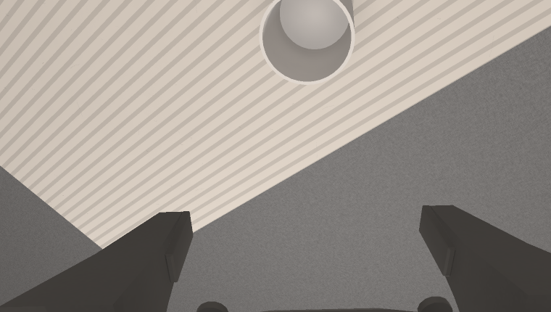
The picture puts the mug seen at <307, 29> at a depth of 0.42 m.
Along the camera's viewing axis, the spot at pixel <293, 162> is 0.52 m out.
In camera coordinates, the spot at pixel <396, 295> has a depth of 1.95 m.
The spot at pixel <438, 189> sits 1.59 m from the camera.
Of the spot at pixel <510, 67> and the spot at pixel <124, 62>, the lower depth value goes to the spot at pixel <124, 62>.
